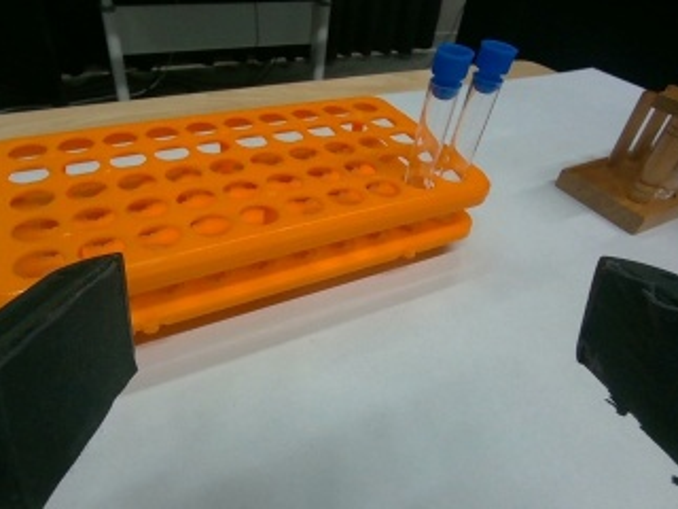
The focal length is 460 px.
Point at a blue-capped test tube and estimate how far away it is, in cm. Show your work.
Position in the image: (452, 58)
Endpoints: (413, 186), (457, 46)
Span in pixels = √((457 − 413)² + (186 − 46)²) = 147 px
Actual span ≈ 6.7 cm
Distance from the camera = focal length × actual span / span in pixels = 460 × 6.7 / 147 = 21.0 cm
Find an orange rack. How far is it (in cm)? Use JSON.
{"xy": [253, 202], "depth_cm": 21.5}
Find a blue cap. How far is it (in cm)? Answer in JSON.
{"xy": [496, 54], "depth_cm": 20.3}
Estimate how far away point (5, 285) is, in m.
0.17
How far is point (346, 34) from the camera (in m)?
2.30
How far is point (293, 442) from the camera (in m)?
0.18
